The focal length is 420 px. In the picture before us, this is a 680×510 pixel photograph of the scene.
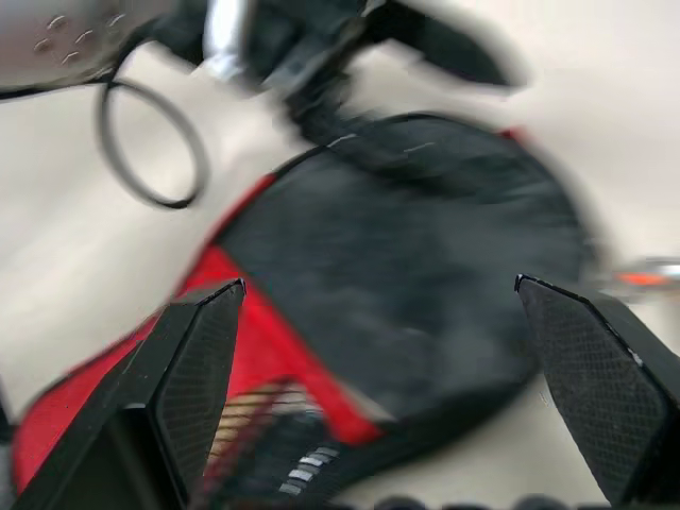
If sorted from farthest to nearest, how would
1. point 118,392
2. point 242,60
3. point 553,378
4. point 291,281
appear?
point 291,281, point 242,60, point 553,378, point 118,392

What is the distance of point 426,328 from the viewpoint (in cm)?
18.6

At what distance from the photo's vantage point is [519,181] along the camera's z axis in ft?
0.681

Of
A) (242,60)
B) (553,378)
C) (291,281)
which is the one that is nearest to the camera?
(553,378)

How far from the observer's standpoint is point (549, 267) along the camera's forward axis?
0.612 feet

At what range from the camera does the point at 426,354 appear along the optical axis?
18.1 centimetres

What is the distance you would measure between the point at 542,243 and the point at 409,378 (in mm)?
87

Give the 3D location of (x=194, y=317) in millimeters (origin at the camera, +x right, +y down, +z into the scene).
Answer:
(-25, 11, 75)

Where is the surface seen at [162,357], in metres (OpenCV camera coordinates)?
(-0.027, 0.016, 0.066)

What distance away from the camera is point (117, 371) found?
65 mm

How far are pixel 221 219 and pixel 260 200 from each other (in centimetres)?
2.8

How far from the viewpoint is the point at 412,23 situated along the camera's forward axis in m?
0.191

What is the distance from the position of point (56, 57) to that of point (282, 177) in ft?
0.397

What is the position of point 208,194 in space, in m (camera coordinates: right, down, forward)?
(-0.079, -0.038, 0.264)

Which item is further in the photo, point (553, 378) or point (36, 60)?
point (36, 60)

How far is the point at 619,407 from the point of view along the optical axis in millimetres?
67

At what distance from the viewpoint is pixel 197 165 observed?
0.277m

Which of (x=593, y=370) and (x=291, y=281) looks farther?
(x=291, y=281)

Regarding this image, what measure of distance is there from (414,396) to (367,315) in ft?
0.140

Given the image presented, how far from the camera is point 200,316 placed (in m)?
0.076

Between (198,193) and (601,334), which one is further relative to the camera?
(198,193)

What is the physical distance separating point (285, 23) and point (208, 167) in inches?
5.14
